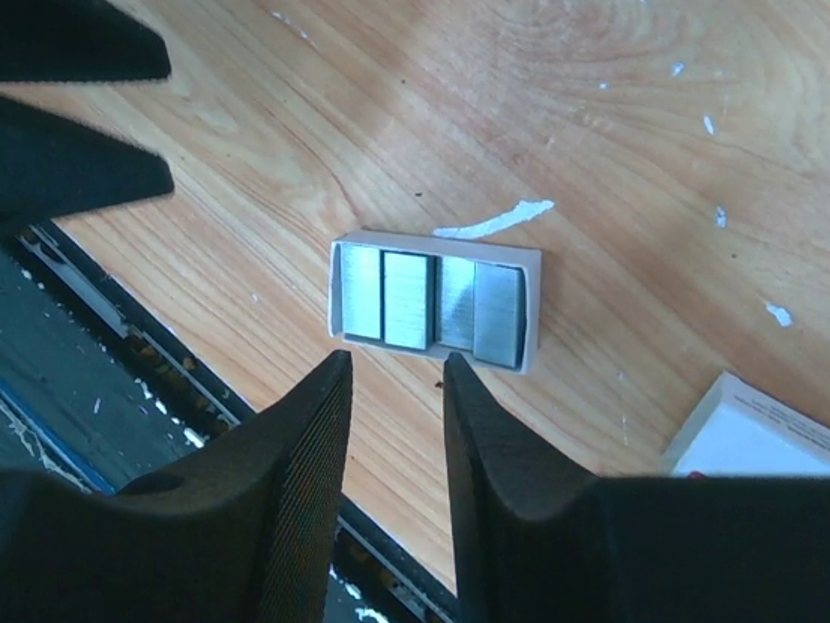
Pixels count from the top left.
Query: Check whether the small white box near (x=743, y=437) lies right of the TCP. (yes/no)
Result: Yes.
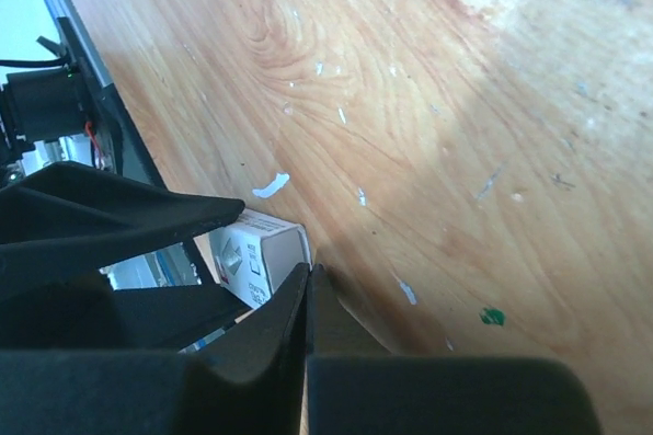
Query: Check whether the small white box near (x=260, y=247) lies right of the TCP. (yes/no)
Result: No.
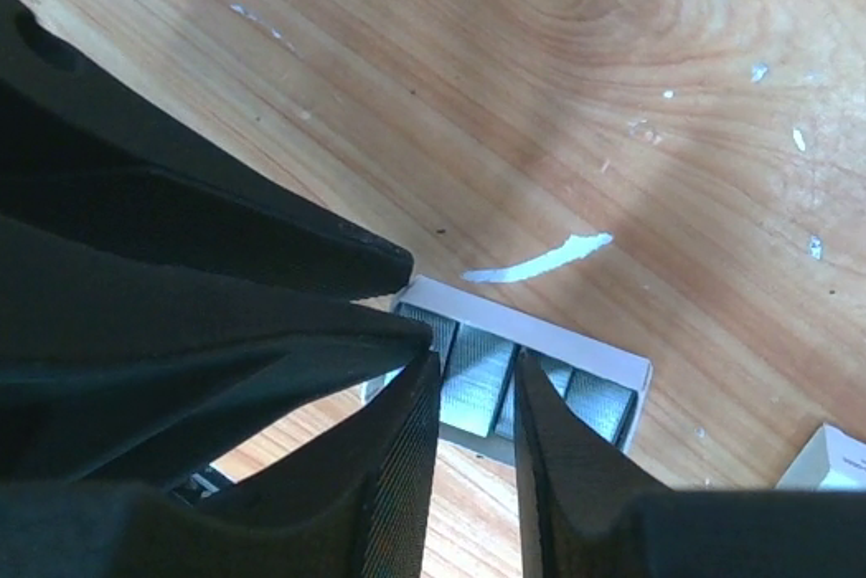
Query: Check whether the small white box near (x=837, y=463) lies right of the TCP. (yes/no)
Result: Yes.
